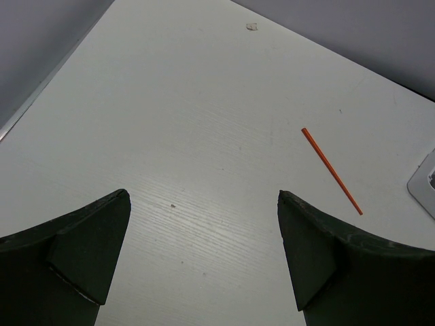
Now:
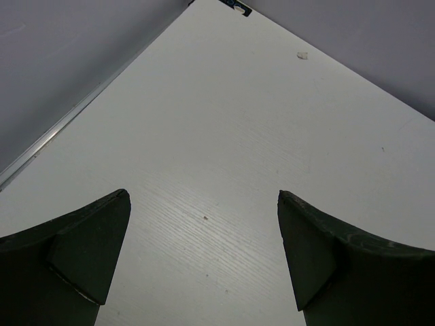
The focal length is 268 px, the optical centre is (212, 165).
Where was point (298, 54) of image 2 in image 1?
[247, 26]
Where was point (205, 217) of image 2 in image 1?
[172, 205]
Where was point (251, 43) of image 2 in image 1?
[198, 19]
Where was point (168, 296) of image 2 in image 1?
[146, 290]
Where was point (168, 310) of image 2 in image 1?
[147, 303]
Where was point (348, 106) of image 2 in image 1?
[302, 72]
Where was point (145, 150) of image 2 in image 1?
[100, 146]
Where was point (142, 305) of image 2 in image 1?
[120, 303]
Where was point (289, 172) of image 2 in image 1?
[251, 147]
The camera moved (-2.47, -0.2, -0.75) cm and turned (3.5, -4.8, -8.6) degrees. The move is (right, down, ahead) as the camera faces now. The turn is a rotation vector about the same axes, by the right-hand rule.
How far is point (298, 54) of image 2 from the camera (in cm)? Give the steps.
Match in image 1: (247, 26)
Lens distortion: small
With the camera's turn undone = (247, 26) rotated by (-3.5, 4.8, 8.6) degrees = (288, 52)
Shift in x = 288 - 298 = -10 px
Pixels from centre = 288 - 212 = 76 px
Depth = (focal length · move right - pixels from centre · move ahead) / shift = (268 · (-2.47) - 76 · (-0.75)) / (-10) = (-661.96 - (-57)) / (-10) = -604.96 / (-10) = 60.5 cm
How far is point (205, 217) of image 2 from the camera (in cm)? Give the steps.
Match in image 1: (172, 205)
Lens distortion: small
With the camera's turn undone = (172, 205) rotated by (-3.5, 4.8, 8.6) degrees = (188, 217)
Shift in x = 188 - 205 = -17 px
Pixels from centre = 188 - 212 = -24 px
Depth = (focal length · move right - pixels from centre · move ahead) / shift = (268 · (-2.47) - (-24) · (-0.75)) / (-17) = (-661.96 - 18) / (-17) = -679.96 / (-17) = 40.0 cm
